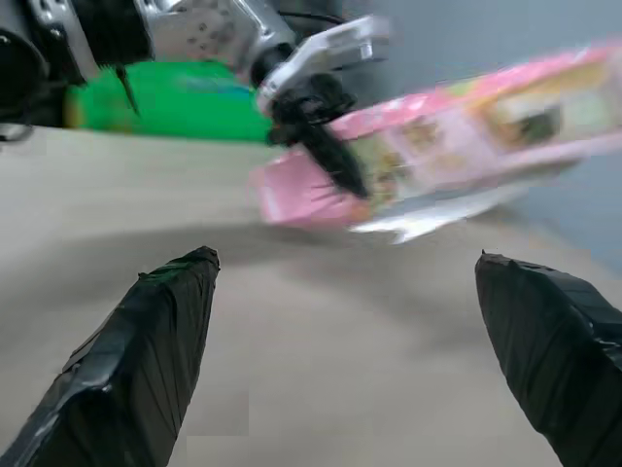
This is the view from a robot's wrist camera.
Euclidean the spot at pixel <535, 132>–the carton at <436, 157>:
2.7 inches
distant one of the spot at pixel <491, 132>, the spot at pixel <272, 138>:
The spot at pixel <272, 138>
camera-to-spot at pixel <406, 170> distance:
12.0 inches
depth to the spot at pixel <446, 136>:
11.3 inches
